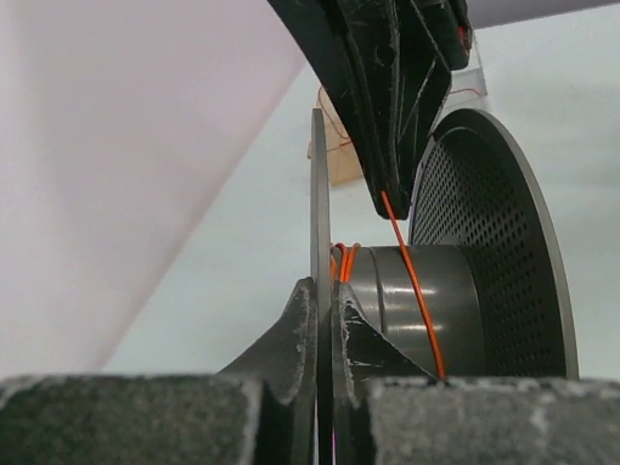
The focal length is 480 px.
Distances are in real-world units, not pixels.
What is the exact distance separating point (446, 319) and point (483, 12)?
76.2 cm

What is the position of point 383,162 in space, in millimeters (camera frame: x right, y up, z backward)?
(36, 34, -227)

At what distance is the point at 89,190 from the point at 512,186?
0.643 meters

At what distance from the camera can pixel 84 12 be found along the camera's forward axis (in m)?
0.660

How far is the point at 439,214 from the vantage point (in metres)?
0.233

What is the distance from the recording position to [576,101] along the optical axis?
554mm

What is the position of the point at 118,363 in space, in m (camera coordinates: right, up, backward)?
(-0.270, -0.185, -0.682)

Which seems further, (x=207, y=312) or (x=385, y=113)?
(x=207, y=312)

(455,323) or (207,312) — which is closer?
(455,323)

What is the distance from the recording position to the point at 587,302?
16.05 inches

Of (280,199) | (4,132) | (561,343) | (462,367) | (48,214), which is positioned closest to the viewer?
(561,343)

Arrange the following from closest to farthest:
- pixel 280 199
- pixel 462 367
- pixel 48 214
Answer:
pixel 462 367 → pixel 48 214 → pixel 280 199

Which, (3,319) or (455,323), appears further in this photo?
(3,319)

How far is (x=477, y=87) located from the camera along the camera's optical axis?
65.8 cm

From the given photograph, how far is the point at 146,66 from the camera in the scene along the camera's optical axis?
0.731 m

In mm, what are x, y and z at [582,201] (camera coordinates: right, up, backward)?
(279, 32, -469)

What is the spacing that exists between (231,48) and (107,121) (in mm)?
276

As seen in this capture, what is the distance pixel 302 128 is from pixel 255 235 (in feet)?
0.767

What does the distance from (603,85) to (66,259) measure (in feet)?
2.375

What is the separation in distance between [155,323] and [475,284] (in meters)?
0.598

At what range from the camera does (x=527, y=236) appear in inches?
5.84

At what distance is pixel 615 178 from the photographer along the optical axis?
1.533ft

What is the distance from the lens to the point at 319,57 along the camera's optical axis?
0.213 meters
